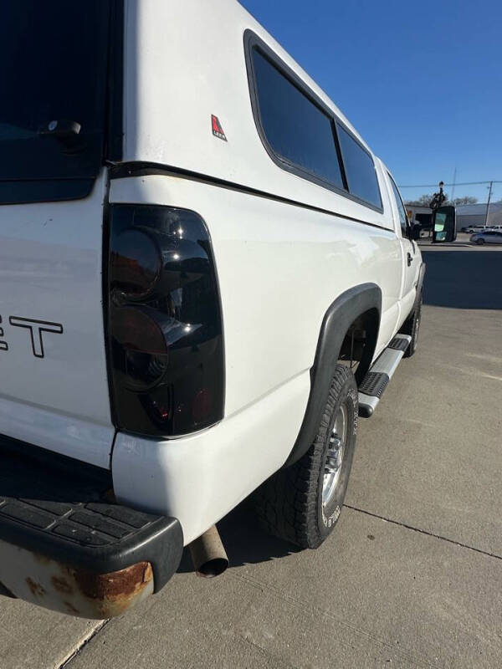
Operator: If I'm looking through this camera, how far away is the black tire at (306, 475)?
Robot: 2.16 metres.
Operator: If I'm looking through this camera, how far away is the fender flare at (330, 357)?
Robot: 2.10 metres.
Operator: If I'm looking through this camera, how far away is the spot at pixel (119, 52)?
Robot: 1.52 metres.
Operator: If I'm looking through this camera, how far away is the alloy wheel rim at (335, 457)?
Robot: 2.48 metres.
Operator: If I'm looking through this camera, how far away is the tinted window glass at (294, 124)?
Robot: 2.22 metres.
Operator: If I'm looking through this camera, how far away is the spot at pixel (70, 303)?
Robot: 1.53 metres.
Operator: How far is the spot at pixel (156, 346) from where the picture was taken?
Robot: 1.49 metres.
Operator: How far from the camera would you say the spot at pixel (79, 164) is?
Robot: 1.52 metres.
